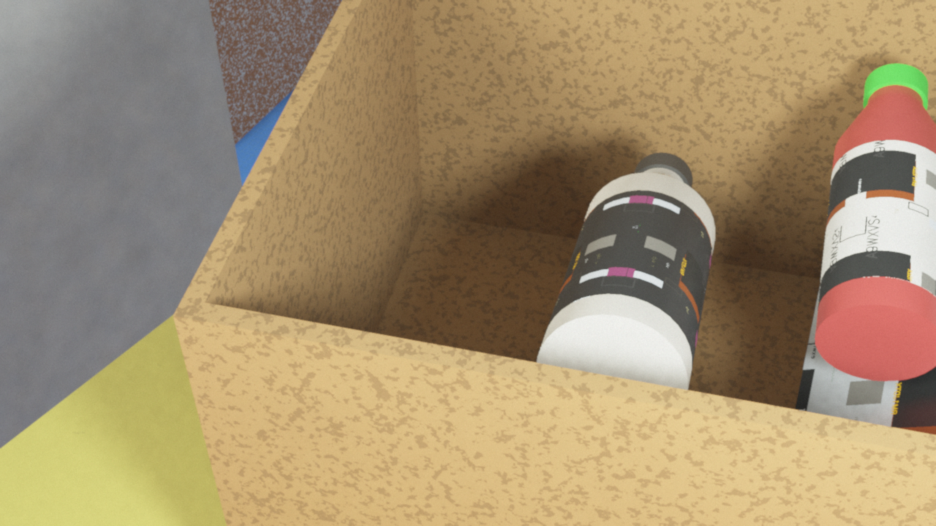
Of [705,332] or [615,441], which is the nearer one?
[615,441]

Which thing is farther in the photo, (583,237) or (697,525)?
(583,237)

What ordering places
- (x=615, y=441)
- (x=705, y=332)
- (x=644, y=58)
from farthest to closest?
(x=705, y=332)
(x=644, y=58)
(x=615, y=441)

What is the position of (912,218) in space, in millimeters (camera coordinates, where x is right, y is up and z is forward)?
(191, 19, 582)

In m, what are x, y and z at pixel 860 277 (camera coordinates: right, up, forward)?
(0.163, -0.006, 0.566)

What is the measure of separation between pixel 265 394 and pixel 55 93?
62.5cm

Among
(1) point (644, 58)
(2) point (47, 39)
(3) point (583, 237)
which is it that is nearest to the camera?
(3) point (583, 237)

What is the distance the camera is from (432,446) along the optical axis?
0.529 meters

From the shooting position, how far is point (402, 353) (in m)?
0.496

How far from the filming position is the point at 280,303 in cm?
60.6

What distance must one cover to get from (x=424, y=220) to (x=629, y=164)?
0.142 m

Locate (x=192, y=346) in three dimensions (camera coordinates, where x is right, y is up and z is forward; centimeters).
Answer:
(-10.6, -3.2, 52.1)

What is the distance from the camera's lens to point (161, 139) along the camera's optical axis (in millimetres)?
1223

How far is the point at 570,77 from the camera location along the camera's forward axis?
75.4 cm

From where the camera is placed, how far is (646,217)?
59.9cm

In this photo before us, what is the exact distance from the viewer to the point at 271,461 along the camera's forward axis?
1.854 ft

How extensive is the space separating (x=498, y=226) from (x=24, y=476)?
12.46 inches

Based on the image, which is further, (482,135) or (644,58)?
(482,135)

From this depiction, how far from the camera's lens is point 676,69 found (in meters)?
0.733

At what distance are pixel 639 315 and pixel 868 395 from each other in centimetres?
13.7

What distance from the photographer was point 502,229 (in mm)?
850

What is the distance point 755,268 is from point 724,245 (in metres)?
0.025

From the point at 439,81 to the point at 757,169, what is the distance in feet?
0.616
